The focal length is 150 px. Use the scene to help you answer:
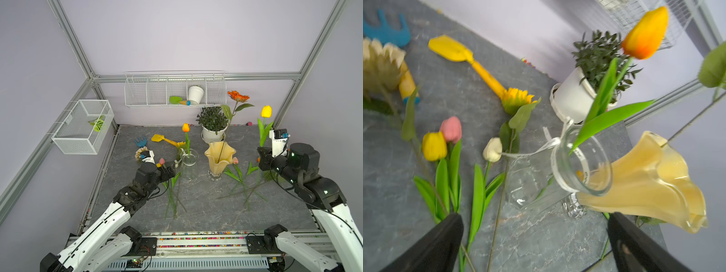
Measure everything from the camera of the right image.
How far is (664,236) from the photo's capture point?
626mm

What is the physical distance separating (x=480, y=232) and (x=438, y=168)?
121mm

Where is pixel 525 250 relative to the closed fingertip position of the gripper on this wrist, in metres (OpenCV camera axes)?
(-0.028, 0.150, 0.189)

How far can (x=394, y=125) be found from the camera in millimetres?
229

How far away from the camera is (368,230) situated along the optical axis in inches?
6.92

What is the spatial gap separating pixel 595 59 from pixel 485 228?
41.6 cm

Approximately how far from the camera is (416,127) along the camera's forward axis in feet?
0.823

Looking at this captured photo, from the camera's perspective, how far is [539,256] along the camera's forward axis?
0.297 metres

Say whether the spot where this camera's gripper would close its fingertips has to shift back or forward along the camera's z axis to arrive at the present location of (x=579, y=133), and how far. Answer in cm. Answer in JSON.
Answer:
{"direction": "forward", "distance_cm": 12.4}

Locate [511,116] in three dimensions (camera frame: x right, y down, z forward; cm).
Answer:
(-8.6, -4.9, 39.3)

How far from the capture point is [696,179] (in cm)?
62.2

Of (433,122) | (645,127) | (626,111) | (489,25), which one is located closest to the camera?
(626,111)

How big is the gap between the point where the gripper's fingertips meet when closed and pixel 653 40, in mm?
197

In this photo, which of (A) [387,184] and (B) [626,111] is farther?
(A) [387,184]

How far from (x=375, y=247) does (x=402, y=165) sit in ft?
0.323

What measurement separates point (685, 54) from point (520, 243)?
0.785m

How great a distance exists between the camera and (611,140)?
2.216 feet

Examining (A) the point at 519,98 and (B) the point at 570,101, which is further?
(B) the point at 570,101

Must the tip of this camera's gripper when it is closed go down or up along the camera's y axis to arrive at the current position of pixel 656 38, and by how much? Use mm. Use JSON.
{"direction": "up", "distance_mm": 143}

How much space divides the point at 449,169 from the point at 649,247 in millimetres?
264

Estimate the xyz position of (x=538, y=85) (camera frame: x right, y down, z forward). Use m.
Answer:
(-0.023, -0.161, 0.517)

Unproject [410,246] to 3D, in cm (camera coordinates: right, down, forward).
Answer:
(-18.2, 14.0, 19.4)

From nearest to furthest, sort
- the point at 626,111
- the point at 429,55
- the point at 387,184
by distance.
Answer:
the point at 626,111 < the point at 387,184 < the point at 429,55

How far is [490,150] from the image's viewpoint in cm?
28.6

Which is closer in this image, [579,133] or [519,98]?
[579,133]

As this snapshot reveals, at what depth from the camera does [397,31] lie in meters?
0.276

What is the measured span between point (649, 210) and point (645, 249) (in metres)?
0.223
